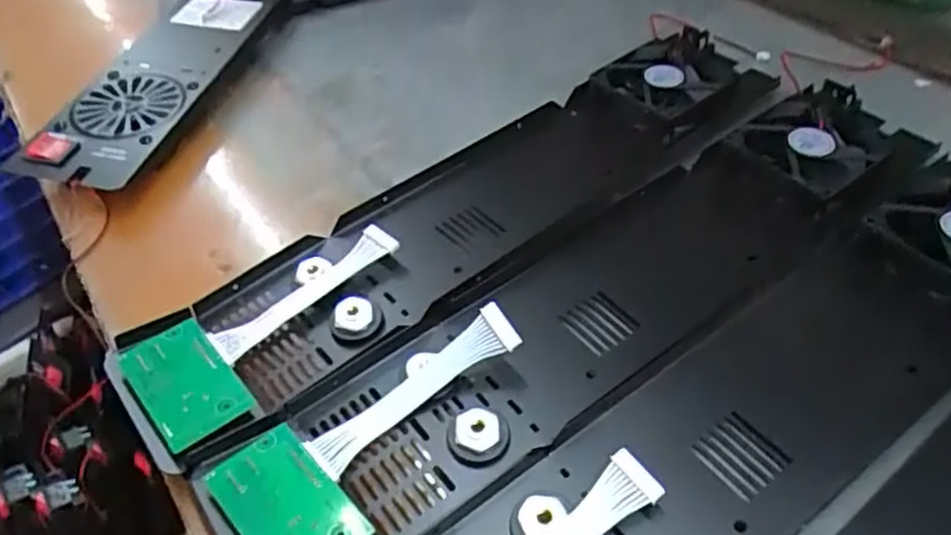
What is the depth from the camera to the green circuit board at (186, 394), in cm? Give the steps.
Edges: (156, 334), (216, 431)
True size across the line of sight: about 6.0 cm
Size in the image = sqrt((216 - 156)^2 + (431 - 334)^2) = 114 px
Focal length: about 690 px
Distance = focal length * true size / size in the image = 690 * 6.0 / 114 = 36.3 cm
